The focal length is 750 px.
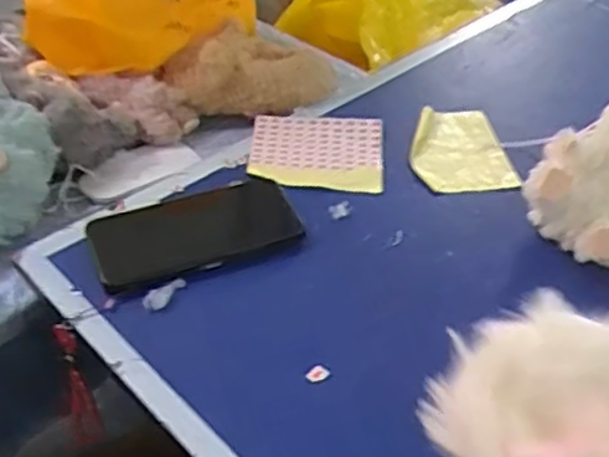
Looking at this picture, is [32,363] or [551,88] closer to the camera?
[32,363]

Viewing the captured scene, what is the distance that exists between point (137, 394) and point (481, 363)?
0.348m

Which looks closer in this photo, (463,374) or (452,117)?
(463,374)

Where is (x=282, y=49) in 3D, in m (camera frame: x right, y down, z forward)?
(-0.024, -0.191, 0.804)

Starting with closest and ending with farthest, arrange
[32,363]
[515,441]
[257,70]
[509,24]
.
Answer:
1. [515,441]
2. [32,363]
3. [257,70]
4. [509,24]

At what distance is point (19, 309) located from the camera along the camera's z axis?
0.578 meters

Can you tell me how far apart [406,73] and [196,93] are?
23.1 centimetres

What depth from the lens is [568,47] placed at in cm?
86.7

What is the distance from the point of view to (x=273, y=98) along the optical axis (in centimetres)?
73.6

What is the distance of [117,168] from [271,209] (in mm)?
164

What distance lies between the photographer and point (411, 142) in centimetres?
70.7

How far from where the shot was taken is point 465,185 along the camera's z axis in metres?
0.667

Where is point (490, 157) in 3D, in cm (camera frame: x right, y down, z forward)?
(17.2, -6.6, 69.6)

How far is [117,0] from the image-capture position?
801 millimetres

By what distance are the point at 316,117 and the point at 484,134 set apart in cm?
16.3

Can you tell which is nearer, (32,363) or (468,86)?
(32,363)

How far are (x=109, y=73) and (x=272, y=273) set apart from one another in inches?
11.08

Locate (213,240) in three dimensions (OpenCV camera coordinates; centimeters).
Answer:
(-7.0, 0.9, 58.5)

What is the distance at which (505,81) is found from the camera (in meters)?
0.788

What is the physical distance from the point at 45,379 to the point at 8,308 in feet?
0.330

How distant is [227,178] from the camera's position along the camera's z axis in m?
0.660

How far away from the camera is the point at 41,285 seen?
0.565m

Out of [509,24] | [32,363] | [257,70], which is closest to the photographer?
[32,363]
